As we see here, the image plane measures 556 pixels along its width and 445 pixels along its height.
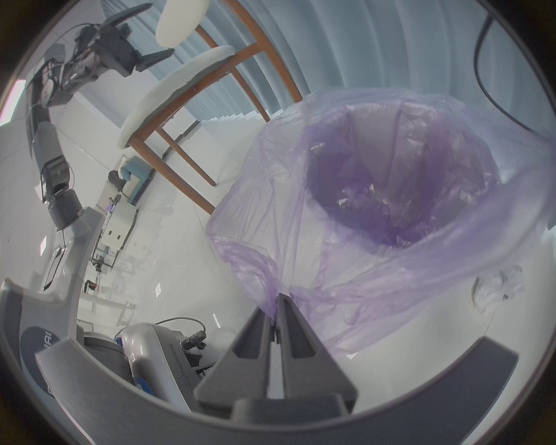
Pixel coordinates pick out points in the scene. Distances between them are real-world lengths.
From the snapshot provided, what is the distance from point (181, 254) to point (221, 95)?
4.562 ft

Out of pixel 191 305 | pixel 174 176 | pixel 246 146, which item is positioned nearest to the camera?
pixel 174 176

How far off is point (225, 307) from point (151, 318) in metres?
0.523

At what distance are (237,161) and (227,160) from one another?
0.401ft

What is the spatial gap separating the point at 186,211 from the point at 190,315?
59.4cm

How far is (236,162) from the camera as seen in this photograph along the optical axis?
761 mm

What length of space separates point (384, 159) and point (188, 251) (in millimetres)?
763

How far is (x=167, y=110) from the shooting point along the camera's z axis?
245 millimetres

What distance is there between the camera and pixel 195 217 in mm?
737

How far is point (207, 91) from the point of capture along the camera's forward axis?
1.143 meters

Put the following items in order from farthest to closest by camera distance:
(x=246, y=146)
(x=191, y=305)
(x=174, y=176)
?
(x=246, y=146)
(x=191, y=305)
(x=174, y=176)

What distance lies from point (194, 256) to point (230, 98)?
1303 mm

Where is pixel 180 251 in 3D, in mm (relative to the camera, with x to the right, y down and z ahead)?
(-473, 143, 655)

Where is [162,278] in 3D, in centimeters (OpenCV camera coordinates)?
(-59.2, 28.8, 63.0)

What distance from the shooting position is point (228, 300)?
1.343 ft

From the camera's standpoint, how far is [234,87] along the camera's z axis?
88.2cm

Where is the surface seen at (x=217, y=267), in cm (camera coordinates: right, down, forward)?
(-21.4, 16.2, 50.5)

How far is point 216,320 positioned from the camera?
15.36 inches

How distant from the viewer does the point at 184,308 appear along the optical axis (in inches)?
18.50

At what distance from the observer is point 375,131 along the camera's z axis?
0.181 m

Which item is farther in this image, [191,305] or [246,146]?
[246,146]

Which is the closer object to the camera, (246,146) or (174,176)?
(174,176)
